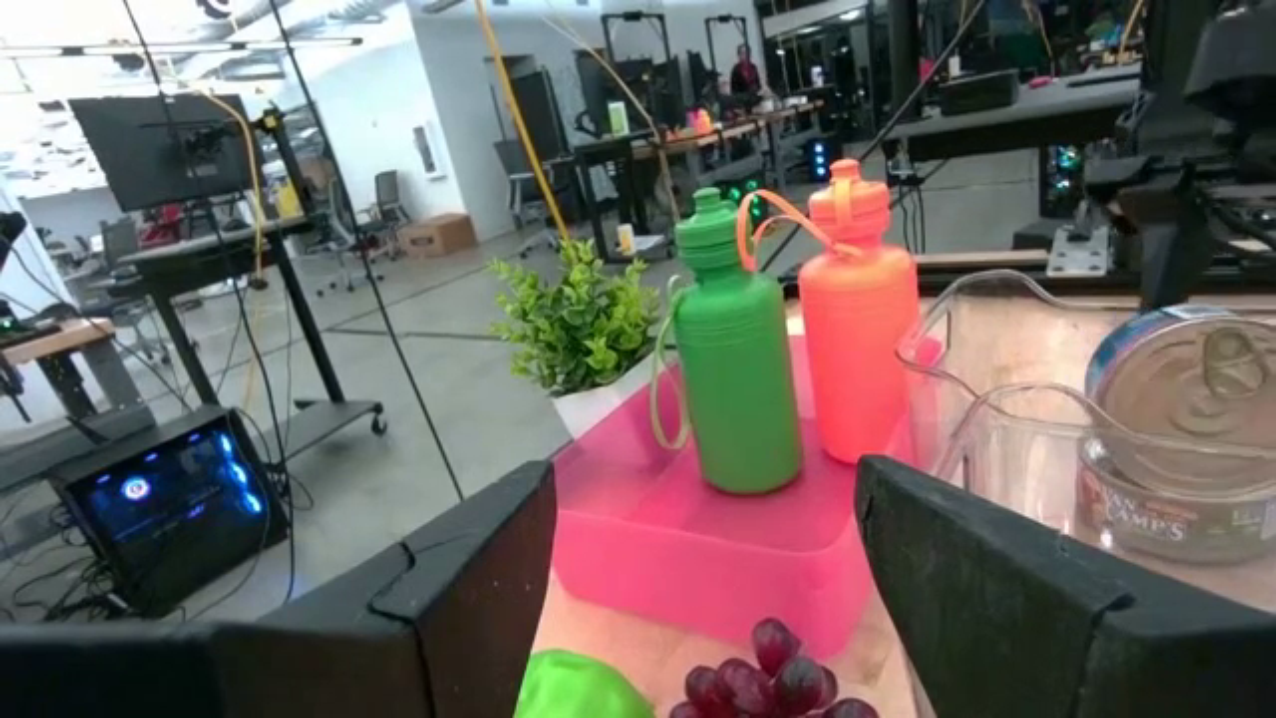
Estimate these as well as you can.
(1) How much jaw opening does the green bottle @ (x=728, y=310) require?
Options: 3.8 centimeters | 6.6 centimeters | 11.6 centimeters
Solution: 6.6 centimeters
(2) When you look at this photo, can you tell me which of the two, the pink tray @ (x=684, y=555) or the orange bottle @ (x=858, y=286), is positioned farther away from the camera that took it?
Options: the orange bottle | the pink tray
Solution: the orange bottle
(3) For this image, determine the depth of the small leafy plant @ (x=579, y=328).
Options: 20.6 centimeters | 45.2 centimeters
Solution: 45.2 centimeters
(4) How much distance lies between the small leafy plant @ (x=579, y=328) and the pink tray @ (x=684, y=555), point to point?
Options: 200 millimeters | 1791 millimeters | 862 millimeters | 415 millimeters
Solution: 200 millimeters
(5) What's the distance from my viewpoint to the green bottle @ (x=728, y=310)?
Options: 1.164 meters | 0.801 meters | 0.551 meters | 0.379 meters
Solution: 0.379 meters
